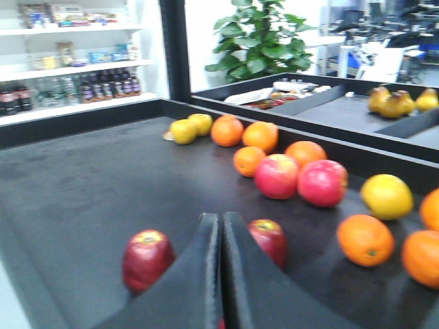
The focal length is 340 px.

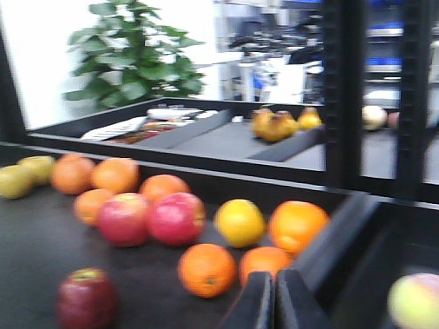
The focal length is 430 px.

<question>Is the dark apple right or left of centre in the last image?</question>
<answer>left</answer>
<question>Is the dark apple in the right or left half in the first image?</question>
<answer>left</answer>
